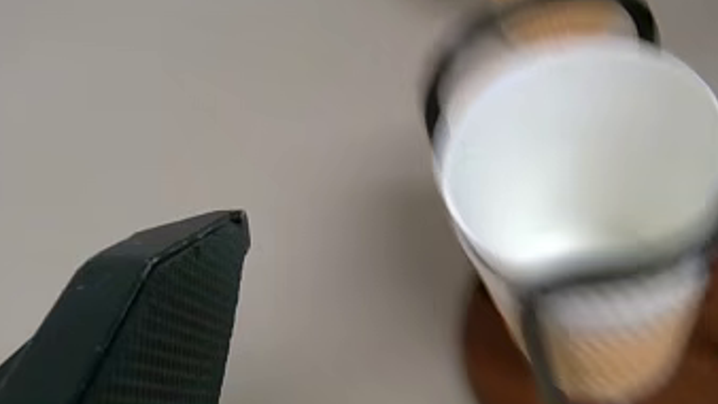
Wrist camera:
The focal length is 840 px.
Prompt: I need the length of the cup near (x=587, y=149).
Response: Approx. 11 centimeters

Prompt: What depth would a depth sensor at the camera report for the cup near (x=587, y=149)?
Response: Approx. 24 centimeters

